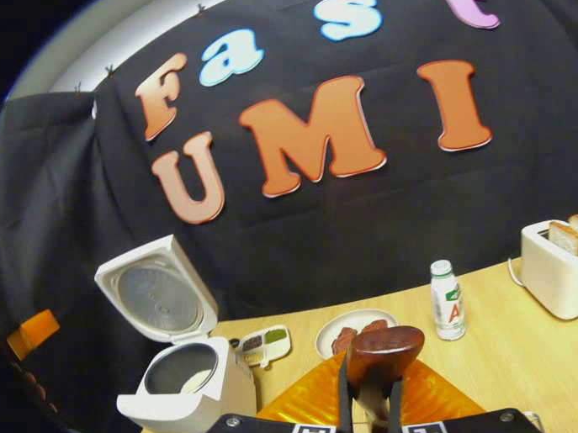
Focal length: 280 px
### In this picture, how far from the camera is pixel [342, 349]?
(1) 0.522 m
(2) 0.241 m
(1)

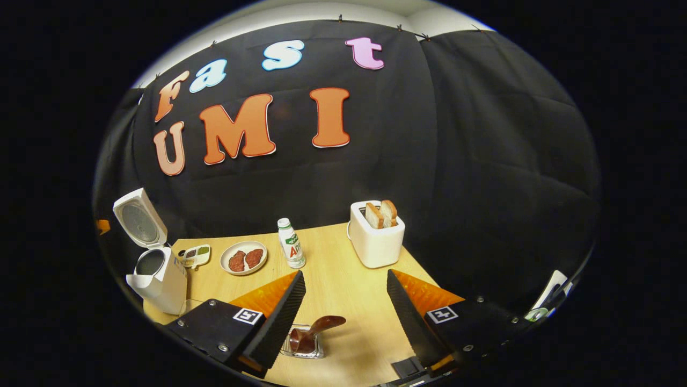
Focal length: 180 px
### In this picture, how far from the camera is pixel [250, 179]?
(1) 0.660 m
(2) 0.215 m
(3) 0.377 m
(1)

